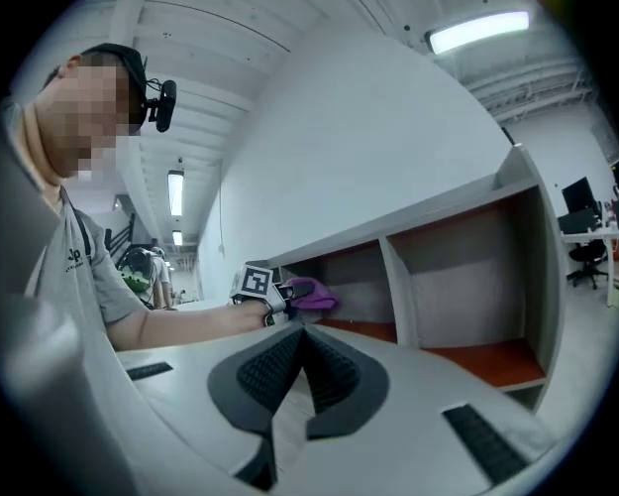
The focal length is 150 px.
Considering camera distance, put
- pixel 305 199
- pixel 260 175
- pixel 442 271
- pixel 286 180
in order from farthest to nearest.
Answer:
1. pixel 260 175
2. pixel 286 180
3. pixel 305 199
4. pixel 442 271

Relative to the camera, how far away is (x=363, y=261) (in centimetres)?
39.2

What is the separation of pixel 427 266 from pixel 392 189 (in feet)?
0.663

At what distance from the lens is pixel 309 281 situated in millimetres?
381

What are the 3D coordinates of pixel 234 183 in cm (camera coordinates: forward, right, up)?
(119.4, -67.7, 58.3)

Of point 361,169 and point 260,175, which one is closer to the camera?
point 361,169

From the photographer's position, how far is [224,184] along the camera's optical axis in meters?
1.452

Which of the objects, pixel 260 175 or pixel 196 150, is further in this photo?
pixel 196 150

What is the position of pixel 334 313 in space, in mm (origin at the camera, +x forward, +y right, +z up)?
(463, 81, -215)

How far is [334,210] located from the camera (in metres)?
0.471

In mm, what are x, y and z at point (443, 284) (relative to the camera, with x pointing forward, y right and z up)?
(251, 282, -77)

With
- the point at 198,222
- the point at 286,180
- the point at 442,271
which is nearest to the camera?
the point at 442,271

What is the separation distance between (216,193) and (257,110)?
1250 mm

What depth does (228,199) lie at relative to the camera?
1.317m

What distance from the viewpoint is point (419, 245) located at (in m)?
0.287

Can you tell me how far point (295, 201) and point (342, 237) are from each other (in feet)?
0.930

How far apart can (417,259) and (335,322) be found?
293mm

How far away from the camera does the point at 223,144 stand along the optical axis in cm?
142.6

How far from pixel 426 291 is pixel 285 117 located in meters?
0.966

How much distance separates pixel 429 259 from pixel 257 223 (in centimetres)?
83.1

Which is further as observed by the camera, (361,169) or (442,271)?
(361,169)

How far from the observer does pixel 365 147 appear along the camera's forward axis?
37.8 centimetres

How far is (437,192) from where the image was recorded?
0.857ft
